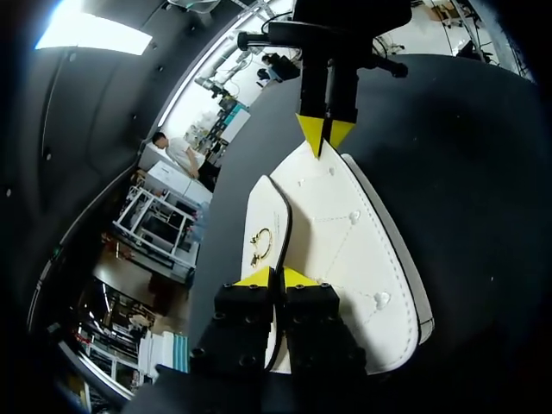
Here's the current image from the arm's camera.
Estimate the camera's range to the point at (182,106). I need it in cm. It's about 480.1 centimetres away.
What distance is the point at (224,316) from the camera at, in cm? Roughly 7.2 centimetres from the viewpoint.
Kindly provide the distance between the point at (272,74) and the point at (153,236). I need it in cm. Around 457.8 centimetres, point to point.
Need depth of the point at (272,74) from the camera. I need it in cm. It's 376.9 centimetres away.
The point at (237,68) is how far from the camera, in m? The depth is 1.993 metres.
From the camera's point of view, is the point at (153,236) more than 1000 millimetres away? yes
